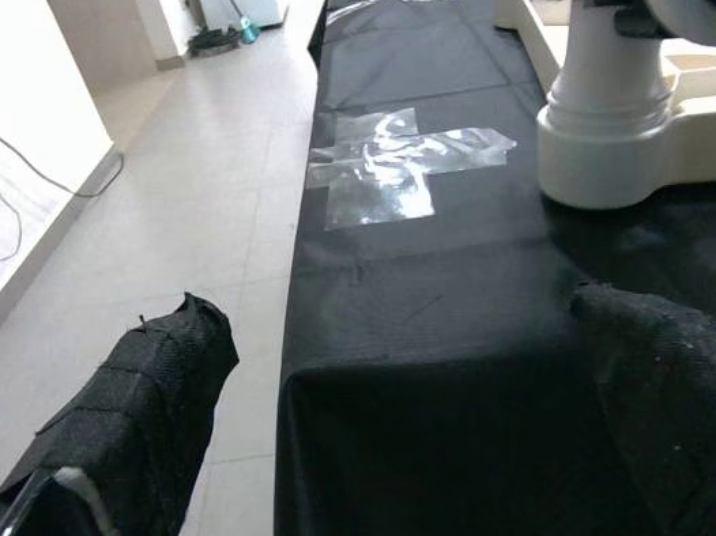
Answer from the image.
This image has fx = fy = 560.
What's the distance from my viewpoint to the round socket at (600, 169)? About 24.2 cm
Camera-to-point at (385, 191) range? About 31.6 cm
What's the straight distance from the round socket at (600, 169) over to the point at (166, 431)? About 22.3 cm
